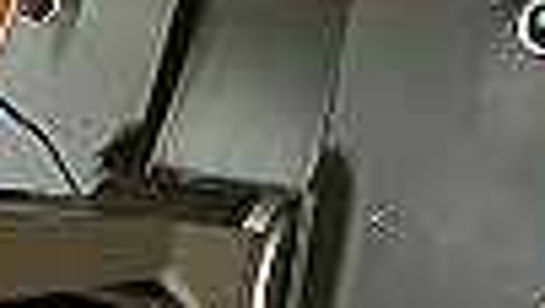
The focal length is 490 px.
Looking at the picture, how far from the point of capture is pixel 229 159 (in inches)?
18.89

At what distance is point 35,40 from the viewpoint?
564mm

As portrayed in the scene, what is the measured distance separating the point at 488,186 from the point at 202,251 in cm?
23.5

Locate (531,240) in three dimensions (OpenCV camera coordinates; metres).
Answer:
(0.198, 0.066, 0.364)

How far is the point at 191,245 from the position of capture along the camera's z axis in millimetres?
279

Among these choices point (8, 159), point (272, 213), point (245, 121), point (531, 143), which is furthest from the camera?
point (8, 159)

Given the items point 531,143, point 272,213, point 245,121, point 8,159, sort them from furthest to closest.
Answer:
point 8,159 > point 245,121 > point 531,143 > point 272,213

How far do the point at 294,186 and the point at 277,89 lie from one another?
0.105 meters

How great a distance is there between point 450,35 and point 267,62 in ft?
0.599

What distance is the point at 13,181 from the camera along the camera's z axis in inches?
20.82

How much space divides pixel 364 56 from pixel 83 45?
30.8 cm

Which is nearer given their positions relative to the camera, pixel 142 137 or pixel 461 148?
pixel 461 148

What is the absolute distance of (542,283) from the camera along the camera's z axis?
0.355m

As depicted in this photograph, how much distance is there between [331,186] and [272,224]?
0.088m

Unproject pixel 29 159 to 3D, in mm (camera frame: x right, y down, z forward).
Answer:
(-255, 6, 527)

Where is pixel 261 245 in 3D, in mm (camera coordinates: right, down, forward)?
(-7, 62, 329)

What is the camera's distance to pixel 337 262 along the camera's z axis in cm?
39.3

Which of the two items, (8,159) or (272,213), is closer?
(272,213)

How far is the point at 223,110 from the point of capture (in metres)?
0.501

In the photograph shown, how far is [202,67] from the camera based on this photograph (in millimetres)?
527

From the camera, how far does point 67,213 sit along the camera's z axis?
20.8 cm

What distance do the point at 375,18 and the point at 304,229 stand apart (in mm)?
203

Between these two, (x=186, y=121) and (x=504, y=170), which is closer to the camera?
(x=504, y=170)
